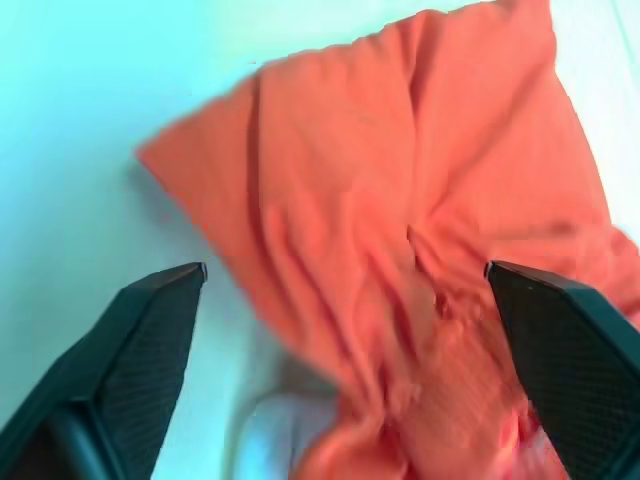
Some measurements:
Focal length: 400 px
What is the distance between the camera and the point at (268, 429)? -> 13.5 cm
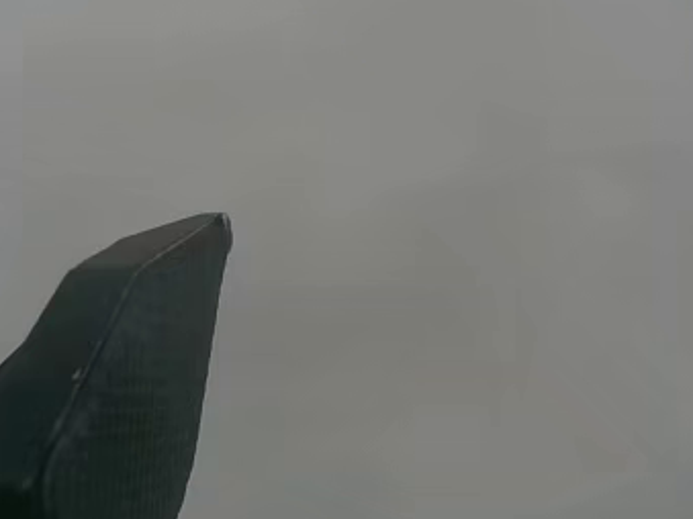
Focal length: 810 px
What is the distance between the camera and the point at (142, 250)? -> 8.3 cm
